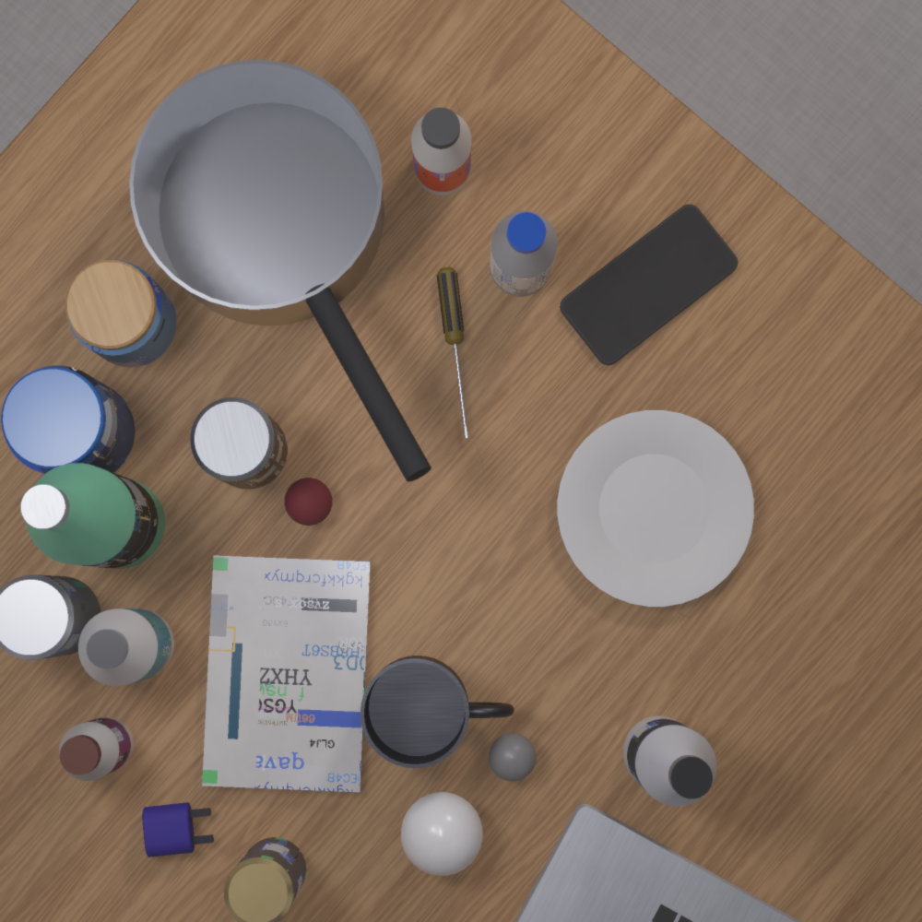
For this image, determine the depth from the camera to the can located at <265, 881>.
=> 148 centimeters
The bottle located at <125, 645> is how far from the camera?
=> 148 centimeters
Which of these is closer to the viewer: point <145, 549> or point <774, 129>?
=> Point <145, 549>
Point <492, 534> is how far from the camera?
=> 163 centimeters
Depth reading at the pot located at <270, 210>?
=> 164 centimeters
